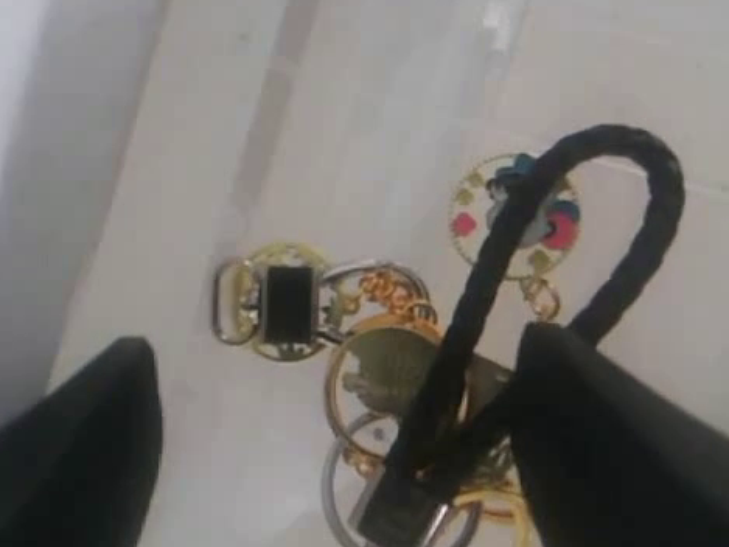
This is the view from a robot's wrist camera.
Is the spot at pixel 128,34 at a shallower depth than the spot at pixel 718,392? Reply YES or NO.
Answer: YES
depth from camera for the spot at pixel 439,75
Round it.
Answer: 11 inches
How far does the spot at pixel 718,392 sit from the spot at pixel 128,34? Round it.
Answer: 10 inches
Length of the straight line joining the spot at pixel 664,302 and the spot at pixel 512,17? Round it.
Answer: 5 inches
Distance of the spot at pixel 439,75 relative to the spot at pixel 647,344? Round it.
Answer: 5 inches
